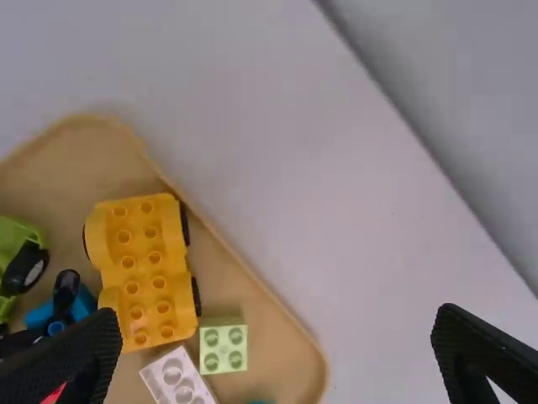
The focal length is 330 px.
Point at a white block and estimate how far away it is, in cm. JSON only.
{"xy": [178, 380], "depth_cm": 22.2}
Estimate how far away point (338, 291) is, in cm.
26.6
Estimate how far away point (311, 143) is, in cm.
26.4
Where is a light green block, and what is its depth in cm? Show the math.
Position in the image: (224, 347)
Endpoints: (199, 345), (247, 345)
Size in pixels = 247 - 199 = 48 px
Physical size ≈ 3.3 cm
Depth = focal length · physical size / size in pixels = 330 · 3.3 / 48 = 22.7 cm
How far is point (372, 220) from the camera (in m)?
0.274
